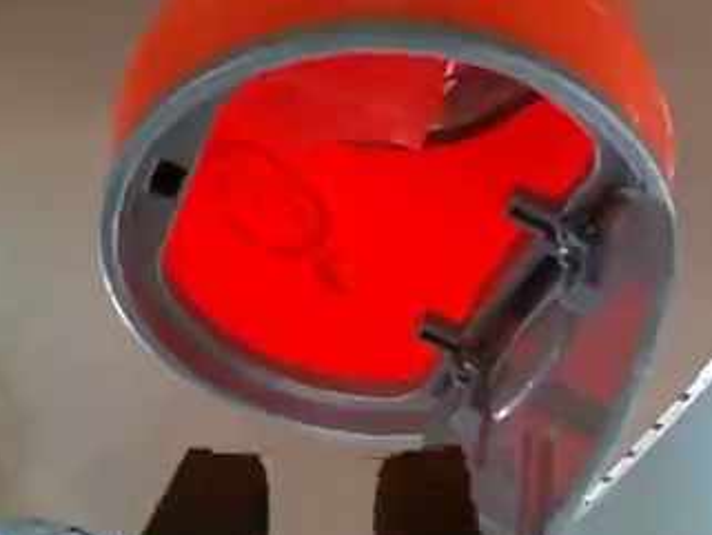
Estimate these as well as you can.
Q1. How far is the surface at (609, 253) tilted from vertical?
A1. 6 degrees

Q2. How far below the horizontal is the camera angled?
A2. 46 degrees

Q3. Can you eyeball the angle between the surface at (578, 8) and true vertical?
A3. 9 degrees

